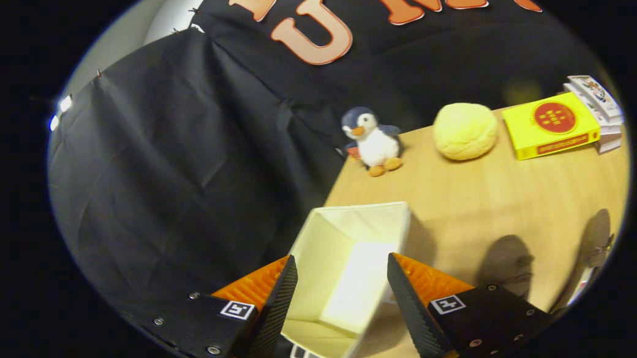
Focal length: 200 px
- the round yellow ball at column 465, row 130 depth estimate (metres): 0.354
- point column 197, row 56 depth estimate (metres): 0.854
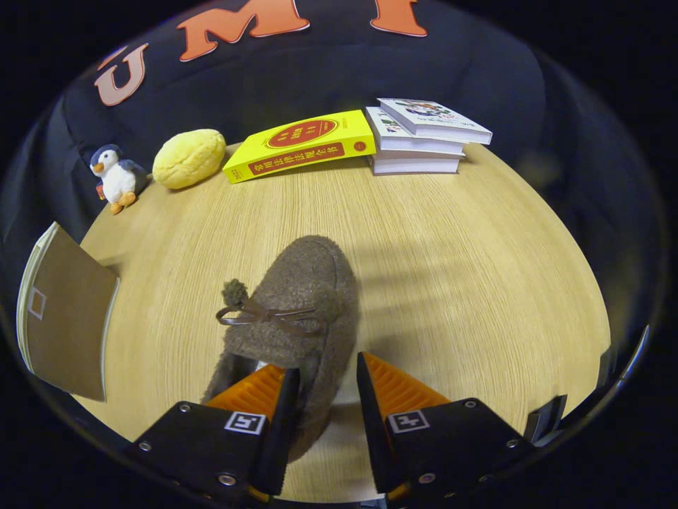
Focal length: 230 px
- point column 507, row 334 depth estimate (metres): 0.187
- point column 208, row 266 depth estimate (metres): 0.276
